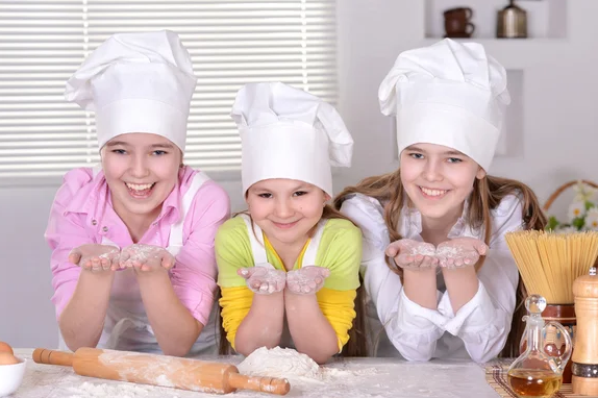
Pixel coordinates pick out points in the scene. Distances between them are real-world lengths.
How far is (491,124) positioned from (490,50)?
1463 millimetres

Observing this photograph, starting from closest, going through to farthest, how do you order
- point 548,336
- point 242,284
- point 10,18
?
point 548,336, point 242,284, point 10,18

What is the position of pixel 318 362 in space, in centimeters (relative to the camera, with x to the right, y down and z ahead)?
(4, 31, 154)

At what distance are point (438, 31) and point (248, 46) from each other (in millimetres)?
764

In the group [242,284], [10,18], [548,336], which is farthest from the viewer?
[10,18]

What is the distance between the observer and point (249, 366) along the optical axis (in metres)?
1.37

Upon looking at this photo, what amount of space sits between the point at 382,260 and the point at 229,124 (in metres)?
1.47

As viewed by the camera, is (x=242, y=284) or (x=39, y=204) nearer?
(x=242, y=284)

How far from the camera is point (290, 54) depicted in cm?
306

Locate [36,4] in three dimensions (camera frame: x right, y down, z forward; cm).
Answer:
(-95, -70, 297)

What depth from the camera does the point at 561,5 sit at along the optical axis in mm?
3147

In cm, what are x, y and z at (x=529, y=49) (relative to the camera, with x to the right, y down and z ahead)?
(86, -56, 306)

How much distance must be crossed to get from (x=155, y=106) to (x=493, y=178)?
31.3 inches

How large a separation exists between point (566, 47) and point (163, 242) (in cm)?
196

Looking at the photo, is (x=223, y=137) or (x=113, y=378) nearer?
(x=113, y=378)

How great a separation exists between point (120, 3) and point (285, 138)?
5.39ft

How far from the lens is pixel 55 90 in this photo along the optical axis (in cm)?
301

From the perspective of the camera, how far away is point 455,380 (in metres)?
1.35

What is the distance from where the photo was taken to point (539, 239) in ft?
4.07

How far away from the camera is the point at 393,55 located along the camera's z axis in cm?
300

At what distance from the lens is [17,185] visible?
3.00 m

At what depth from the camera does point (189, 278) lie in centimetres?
171

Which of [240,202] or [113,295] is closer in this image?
[113,295]
